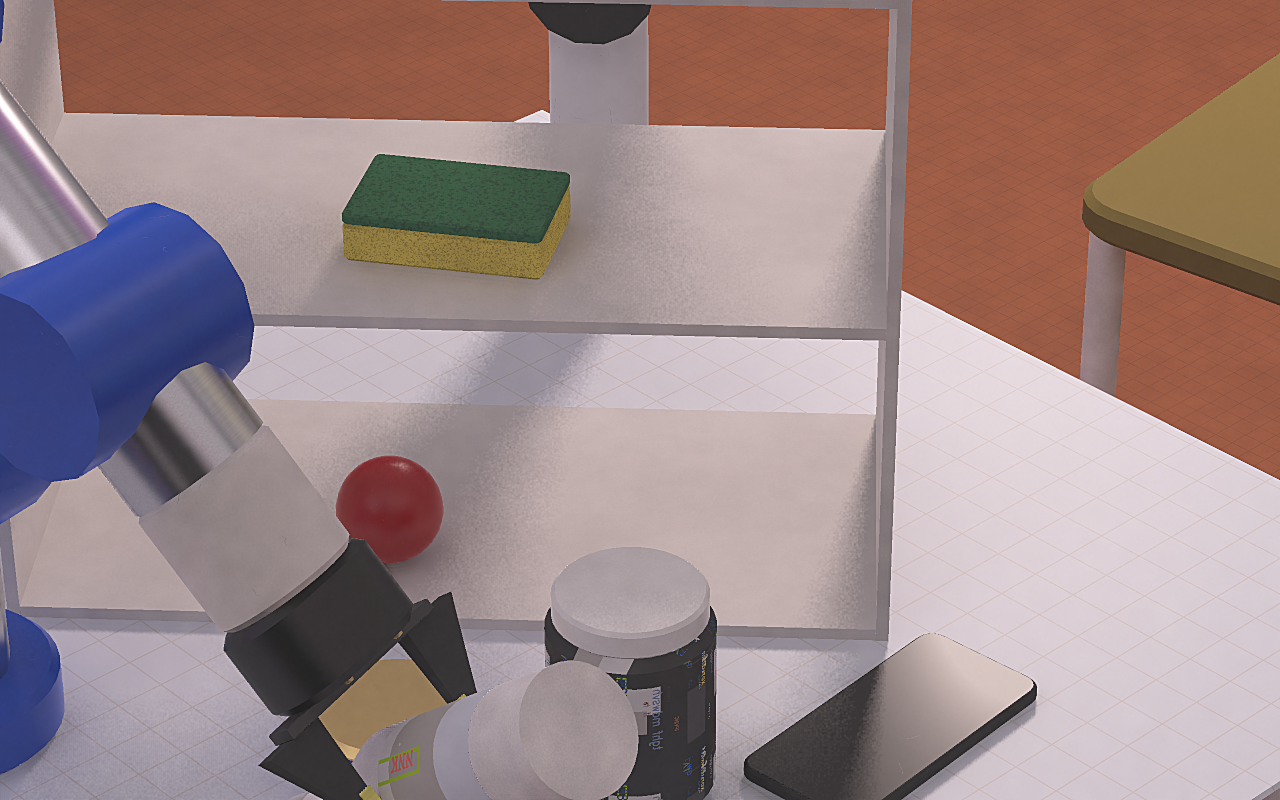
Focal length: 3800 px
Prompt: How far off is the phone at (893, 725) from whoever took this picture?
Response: About 1.88 meters.

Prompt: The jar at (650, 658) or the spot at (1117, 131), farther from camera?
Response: The spot at (1117, 131) is deeper.

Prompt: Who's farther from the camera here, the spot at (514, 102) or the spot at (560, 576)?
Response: The spot at (514, 102) lies farther out.

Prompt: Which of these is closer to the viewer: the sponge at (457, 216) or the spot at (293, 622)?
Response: The spot at (293, 622) sits closer.

